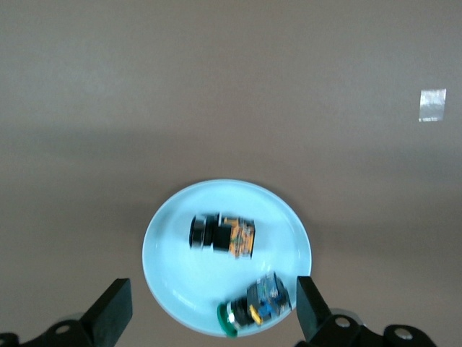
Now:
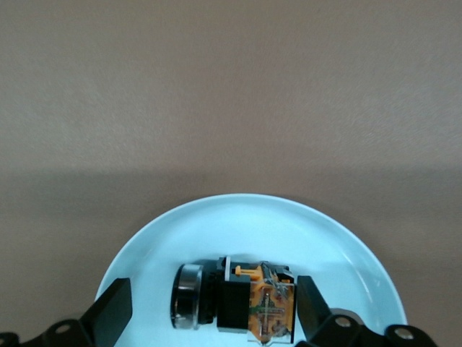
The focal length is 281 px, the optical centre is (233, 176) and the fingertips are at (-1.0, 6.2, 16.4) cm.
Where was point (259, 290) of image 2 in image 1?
[236, 231]
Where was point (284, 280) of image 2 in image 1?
[249, 226]
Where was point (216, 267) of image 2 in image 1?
[214, 218]
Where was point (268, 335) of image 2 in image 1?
[239, 253]
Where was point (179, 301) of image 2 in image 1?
[194, 233]
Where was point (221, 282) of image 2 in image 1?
[216, 226]
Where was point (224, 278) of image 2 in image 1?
[218, 224]
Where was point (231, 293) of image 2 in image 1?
[221, 231]
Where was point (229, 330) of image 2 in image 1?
[219, 249]
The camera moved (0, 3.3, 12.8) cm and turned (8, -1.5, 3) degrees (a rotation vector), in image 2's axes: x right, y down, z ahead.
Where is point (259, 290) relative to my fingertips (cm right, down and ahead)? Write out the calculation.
In image 1: (236, 231)
Lens distortion: small, but the shift is too small to rely on once the turn is undone
Depth by eye ≈ 14.9 cm
Right of the camera = (x - centre x) · depth / focal length = (259 - 233) · 14.9 / 281 = 1.4 cm
Down from the camera = (y - centre y) · depth / focal length = (290 - 176) · 14.9 / 281 = 6.0 cm
Offset = (right, down, depth) - fingertips = (1.4, 6.0, 14.9) - (-1.0, 6.2, 16.4) = (2.4, -0.2, -1.5) cm
Would the fingertips close on that exact spot? maybe
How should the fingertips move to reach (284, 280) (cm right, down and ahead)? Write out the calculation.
In image 1: (249, 226)
Lens distortion: small
Without the rotation = (249, 226) rotated by (-8, 1.5, -3) degrees = (261, 267)
Disparity in x = 261 - 284 = -23 px
Pixels from centre = 261 - 233 = 28 px
Depth = (focal length · move right - pixels from centre · move ahead) / disparity = (281 · 0 - 28 · 12.8) / (-23) = (0 - 358.4) / (-23) = -358.4 / (-23) = 15.6 cm
Right of the camera = (x - centre x) · depth / focal length = (284 - 233) · 15.6 / 281 = 2.8 cm
Down from the camera = (y - centre y) · depth / focal length = (280 - 176) · 15.6 / 281 = 5.8 cm
Offset = (right, down, depth) - fingertips = (2.8, 5.8, 15.6) - (-1.0, 6.2, 16.4) = (3.8, -0.4, -0.8) cm
Would the fingertips close on that exact spot? maybe
